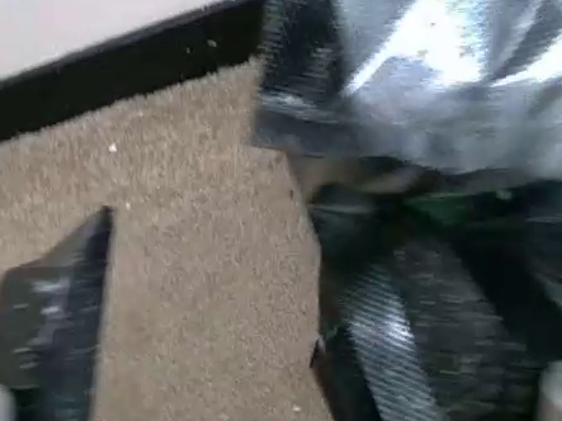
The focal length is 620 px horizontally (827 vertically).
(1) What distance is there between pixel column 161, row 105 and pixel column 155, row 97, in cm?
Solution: 1.3 cm
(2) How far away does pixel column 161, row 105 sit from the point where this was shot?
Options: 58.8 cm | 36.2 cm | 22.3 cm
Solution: 58.8 cm
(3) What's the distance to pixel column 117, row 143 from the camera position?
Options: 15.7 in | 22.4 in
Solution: 22.4 in
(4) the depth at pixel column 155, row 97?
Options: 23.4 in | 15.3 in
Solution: 23.4 in
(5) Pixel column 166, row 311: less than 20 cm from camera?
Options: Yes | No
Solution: No
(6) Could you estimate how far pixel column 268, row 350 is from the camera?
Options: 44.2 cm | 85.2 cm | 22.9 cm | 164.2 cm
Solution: 44.2 cm
